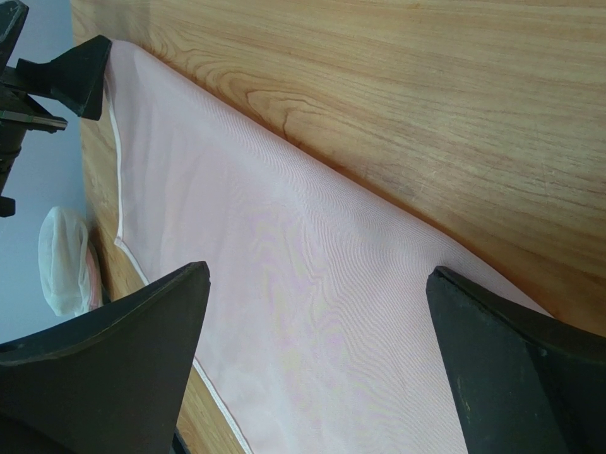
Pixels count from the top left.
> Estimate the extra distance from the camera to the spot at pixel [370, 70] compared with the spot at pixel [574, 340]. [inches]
3.4 inches
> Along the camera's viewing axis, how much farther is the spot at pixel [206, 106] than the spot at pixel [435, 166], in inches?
5.1 inches
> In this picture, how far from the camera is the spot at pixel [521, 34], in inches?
4.5 inches
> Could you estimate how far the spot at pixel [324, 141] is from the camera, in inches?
7.5 inches
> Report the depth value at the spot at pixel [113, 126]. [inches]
18.1 inches
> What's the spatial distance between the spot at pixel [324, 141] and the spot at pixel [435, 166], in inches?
2.4 inches
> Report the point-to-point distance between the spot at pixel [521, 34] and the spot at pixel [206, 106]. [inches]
8.1 inches
